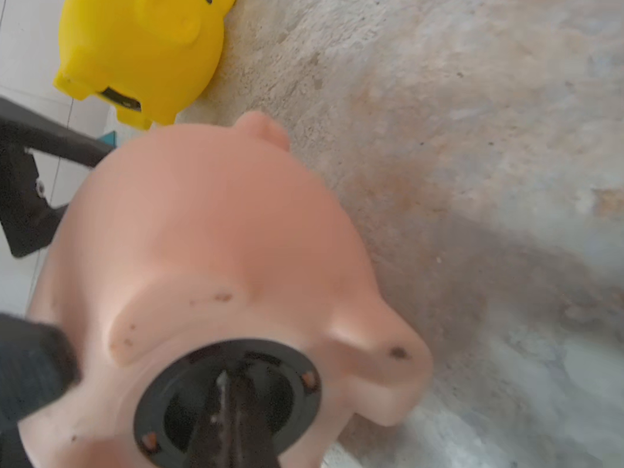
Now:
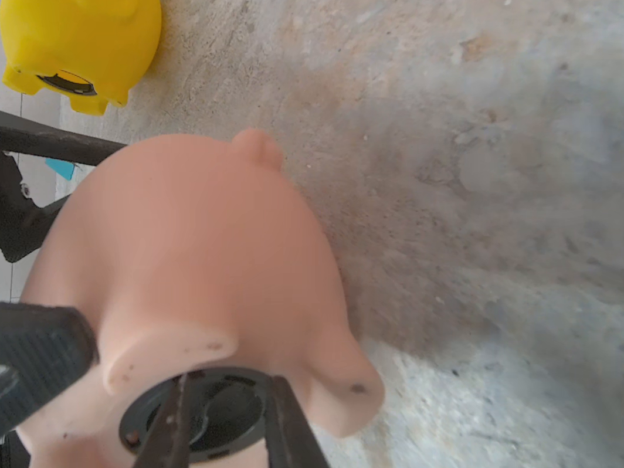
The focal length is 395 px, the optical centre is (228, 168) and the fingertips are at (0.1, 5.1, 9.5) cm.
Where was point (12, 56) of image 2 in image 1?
[64, 63]
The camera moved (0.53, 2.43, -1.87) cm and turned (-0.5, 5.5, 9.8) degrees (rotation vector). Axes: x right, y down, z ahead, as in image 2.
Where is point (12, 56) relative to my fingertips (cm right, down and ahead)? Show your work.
Same point in image 1: (64, 63)
Lens distortion: small
With the camera's turn undone = (64, 63) rotated by (0.5, -5.5, -9.8) degrees = (0, 88)
Parallax in y = 88 - 56 = 32 px
Pixels from centre = 88 - 168 = -80 px
Depth = (focal length * move down - pixels from centre * move ahead) / parallax = (395 * 2.43 - (-80) * (-1.87)) / 32 = (959.85 - 149.6) / 32 = 810.25 / 32 = 25.3 cm
Right of the camera: about -13.8 cm
Down from the camera: about -6.8 cm
Offset = (right, down, depth) - fingertips = (-13.8, -6.8, 25.3) - (0.1, 5.1, 9.5) = (-13.9, -11.9, 15.8) cm
Is that point where the fingertips would close? no
